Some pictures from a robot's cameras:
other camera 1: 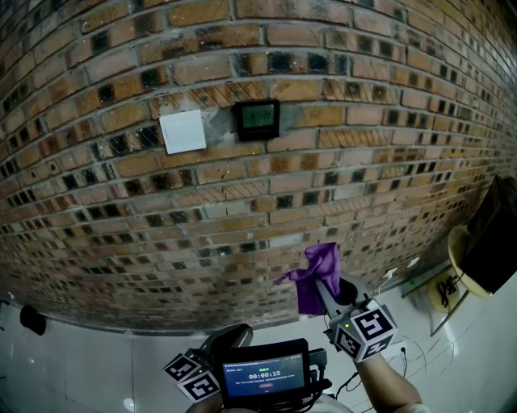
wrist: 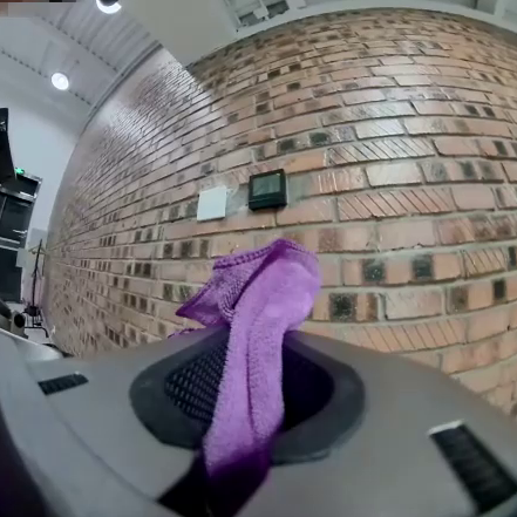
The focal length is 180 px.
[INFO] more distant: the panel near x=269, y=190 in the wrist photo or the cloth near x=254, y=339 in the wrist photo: The panel.
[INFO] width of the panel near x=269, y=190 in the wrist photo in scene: 4 inches.
